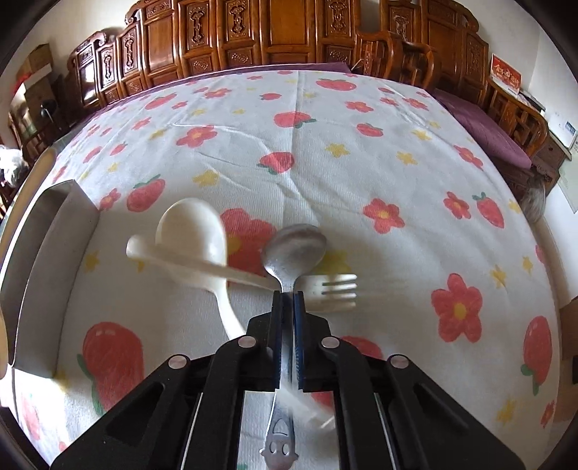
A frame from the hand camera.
Need the closer of the spot at pixel (276, 114) and the spot at pixel (443, 188) to the camera.
Answer: the spot at pixel (443, 188)
What's the range from the camera to the spot at pixel (310, 71)?
Answer: 15.5 inches
Judging from the image, how far is the spot at pixel (310, 71) from the spot at pixel (167, 317)?
Answer: 21.0 inches
I need to know which is nearer the camera, the spot at pixel (240, 237) or the spot at pixel (167, 317).
Answer: the spot at pixel (167, 317)
Checking: how far is the spot at pixel (285, 264) from my camera right now?
Answer: 5.4 inches
camera to the spot at pixel (419, 289) distance pls
Answer: 5.3 inches
